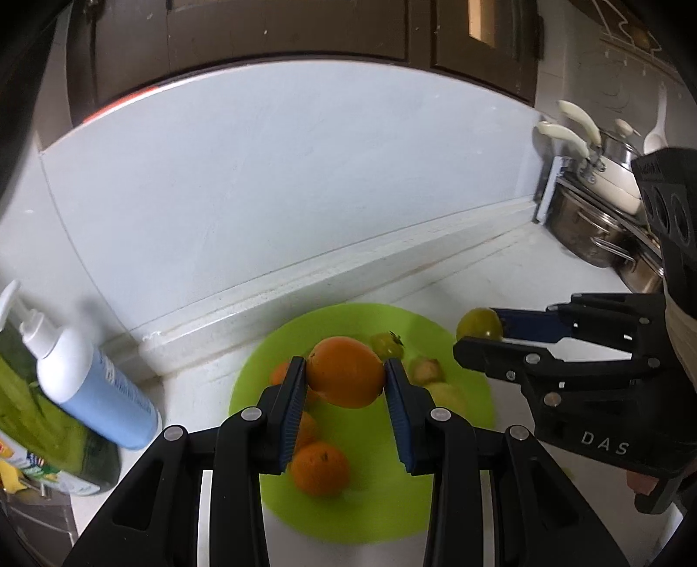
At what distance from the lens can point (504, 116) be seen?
0.266 metres

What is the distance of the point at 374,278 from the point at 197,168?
0.726 ft

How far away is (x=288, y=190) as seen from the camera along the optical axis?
20.7 centimetres

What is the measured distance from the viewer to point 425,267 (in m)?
0.349

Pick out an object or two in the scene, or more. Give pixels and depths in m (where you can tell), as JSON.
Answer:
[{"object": "blue-and-white pump bottle", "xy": [87, 384]}, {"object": "green plate", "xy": [383, 501], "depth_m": 0.150}]

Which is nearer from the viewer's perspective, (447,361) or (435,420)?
(435,420)

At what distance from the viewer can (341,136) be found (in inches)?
7.76

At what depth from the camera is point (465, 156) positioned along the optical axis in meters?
0.282

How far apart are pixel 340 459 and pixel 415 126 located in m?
0.296

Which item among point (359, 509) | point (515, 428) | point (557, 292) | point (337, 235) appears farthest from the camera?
point (557, 292)

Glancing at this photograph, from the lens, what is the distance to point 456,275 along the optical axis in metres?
0.341

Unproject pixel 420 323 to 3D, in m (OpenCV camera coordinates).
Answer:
(0.074, 0.027, 0.258)

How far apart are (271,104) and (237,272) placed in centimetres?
14.7

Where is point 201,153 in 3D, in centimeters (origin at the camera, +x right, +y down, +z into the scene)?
(-10.2, -10.1, 15.0)

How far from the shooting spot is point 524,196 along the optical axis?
0.427m

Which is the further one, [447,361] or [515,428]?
[447,361]

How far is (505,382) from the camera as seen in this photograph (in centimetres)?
22.3

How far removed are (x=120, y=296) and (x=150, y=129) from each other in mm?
140
